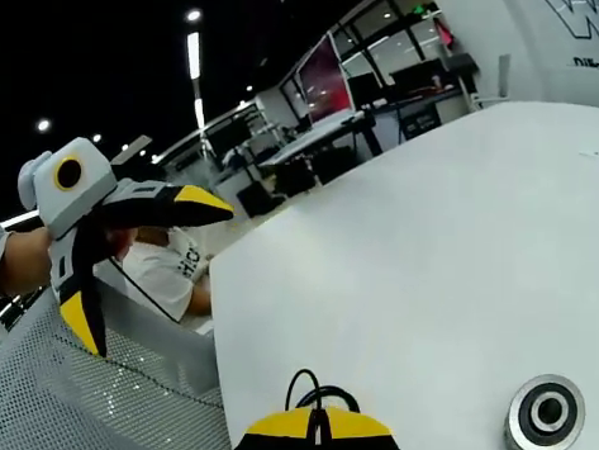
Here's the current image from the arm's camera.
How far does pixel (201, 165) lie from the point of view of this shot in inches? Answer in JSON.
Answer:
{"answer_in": 180.6}
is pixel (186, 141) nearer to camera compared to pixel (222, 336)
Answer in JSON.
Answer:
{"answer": false}
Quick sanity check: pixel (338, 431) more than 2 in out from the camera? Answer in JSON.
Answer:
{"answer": true}
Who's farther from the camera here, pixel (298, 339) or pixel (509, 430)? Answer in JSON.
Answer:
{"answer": "pixel (298, 339)"}
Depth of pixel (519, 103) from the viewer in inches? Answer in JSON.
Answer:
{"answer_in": 27.1}
